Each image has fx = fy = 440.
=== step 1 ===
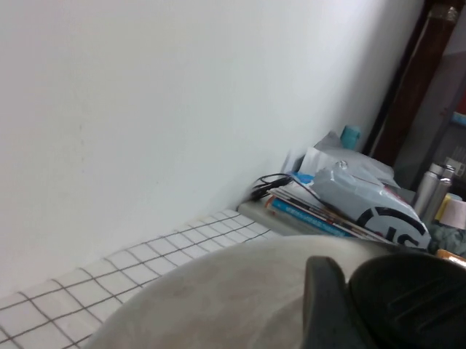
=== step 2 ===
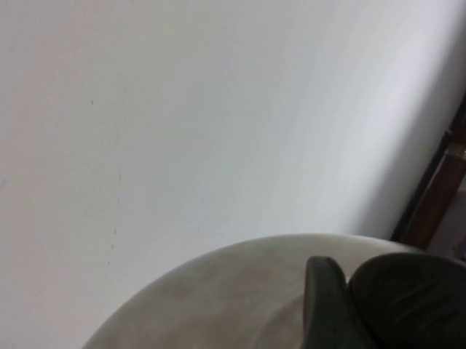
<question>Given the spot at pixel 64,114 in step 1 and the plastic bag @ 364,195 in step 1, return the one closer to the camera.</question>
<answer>spot at pixel 64,114 in step 1</answer>
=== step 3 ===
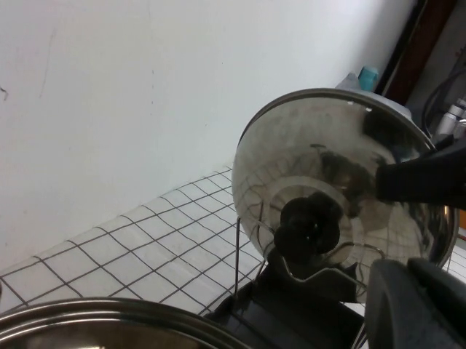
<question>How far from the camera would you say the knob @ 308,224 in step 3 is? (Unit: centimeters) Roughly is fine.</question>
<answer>37</answer>
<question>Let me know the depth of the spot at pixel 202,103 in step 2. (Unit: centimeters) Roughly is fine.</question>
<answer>50</answer>
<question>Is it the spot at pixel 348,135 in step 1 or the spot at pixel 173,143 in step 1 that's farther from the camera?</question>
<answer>spot at pixel 348,135 in step 1</answer>
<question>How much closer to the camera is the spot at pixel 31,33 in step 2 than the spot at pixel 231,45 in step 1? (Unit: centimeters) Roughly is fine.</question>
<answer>30</answer>
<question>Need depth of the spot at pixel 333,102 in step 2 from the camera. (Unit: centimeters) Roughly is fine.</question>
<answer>73</answer>
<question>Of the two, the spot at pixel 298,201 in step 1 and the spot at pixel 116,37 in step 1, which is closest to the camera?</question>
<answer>spot at pixel 116,37 in step 1</answer>
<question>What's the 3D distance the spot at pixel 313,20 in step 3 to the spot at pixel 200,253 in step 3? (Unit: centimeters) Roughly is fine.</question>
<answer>50</answer>
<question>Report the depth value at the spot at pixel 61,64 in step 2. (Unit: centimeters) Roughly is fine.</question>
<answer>36</answer>
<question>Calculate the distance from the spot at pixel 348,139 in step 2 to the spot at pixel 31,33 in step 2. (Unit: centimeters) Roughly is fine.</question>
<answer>64</answer>
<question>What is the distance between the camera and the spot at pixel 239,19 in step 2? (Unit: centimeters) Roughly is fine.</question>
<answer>49</answer>
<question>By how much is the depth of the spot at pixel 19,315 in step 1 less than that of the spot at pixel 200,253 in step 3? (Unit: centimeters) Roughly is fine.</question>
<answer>13</answer>
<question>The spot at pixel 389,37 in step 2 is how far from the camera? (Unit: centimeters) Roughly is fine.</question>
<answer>78</answer>
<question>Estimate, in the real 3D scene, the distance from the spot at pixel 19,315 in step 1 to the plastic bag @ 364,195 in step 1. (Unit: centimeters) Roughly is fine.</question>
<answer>80</answer>
